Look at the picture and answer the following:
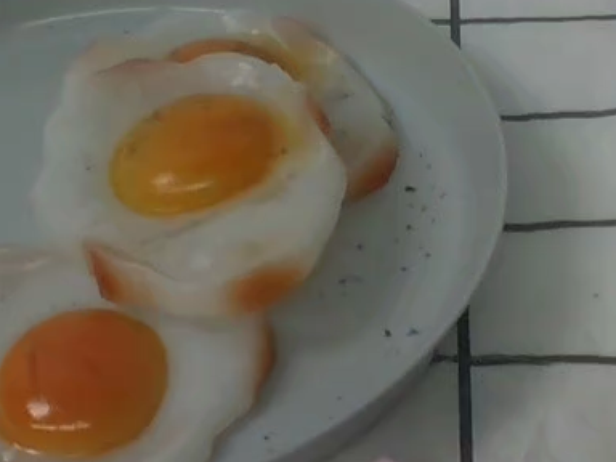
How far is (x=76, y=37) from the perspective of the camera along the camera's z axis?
0.39 meters

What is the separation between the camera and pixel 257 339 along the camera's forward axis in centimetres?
29.9

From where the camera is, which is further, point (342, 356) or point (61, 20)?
point (61, 20)

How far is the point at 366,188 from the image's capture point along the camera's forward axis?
1.108ft

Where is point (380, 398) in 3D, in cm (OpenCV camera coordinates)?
(1.4, 3.2, 28.1)

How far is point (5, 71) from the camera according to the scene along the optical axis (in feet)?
1.25

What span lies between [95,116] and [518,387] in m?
0.12

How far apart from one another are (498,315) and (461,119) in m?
0.05

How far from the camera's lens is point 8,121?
36.7 centimetres

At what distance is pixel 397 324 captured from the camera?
0.31 meters

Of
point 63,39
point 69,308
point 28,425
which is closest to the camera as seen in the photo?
point 28,425

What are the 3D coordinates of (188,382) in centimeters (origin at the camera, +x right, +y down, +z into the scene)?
(-2.4, 3.1, 29.3)

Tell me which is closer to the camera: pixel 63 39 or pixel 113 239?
pixel 113 239

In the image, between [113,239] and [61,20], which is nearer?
[113,239]

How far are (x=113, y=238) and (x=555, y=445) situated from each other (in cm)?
10.4

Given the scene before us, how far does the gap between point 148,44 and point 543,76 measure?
0.334 feet

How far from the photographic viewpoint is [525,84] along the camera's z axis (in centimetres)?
36.7

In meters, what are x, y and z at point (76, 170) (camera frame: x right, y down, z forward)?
(-0.053, -0.014, 0.332)

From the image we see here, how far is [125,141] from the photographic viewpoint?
1.096 ft

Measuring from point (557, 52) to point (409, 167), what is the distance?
0.197 ft

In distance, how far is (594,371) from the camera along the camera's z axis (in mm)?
298

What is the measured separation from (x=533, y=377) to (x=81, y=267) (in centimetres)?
10.1

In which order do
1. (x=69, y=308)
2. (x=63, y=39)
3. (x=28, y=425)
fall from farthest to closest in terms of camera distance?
(x=63, y=39), (x=69, y=308), (x=28, y=425)
